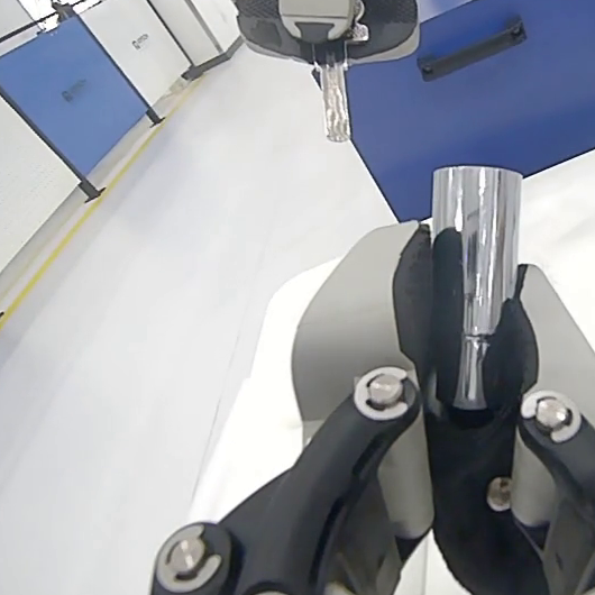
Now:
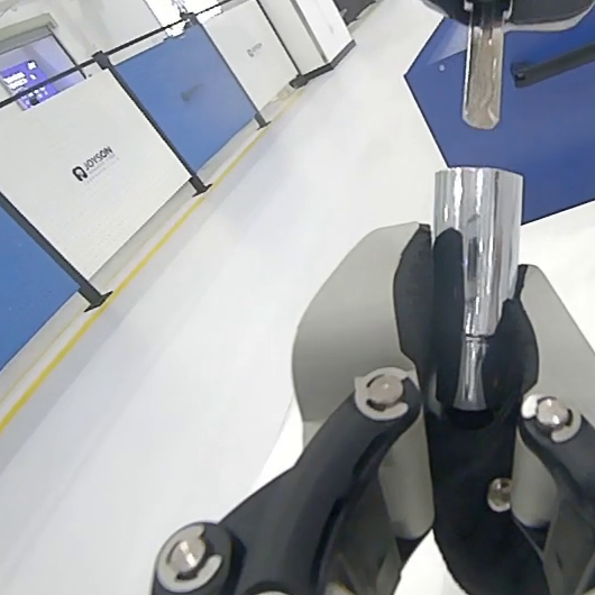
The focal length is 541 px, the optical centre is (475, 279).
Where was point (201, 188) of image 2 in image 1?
[93, 193]
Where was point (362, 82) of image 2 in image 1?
[262, 71]
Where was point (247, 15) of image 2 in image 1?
[129, 4]
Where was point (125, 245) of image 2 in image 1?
[13, 261]
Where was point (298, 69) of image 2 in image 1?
[190, 60]
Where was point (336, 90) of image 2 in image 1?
[234, 81]
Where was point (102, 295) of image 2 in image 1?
out of view
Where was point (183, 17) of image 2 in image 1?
[57, 9]
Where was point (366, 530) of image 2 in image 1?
on the gripper
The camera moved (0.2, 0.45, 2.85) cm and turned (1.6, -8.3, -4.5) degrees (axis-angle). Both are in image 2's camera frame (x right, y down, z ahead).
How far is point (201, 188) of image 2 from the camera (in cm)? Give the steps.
Match in image 1: (93, 193)
Lens distortion: too large to triangulate
Estimated depth ~ 417.1 cm
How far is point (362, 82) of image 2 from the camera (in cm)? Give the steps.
Match in image 1: (262, 71)
Lens distortion: small
Without the rotation = (262, 71) rotated by (-1.6, 8.3, 4.5) degrees = (365, 84)
Disparity in x = 365 - 362 = 3 px, too small to triangulate
Estimated depth ~ 482.7 cm
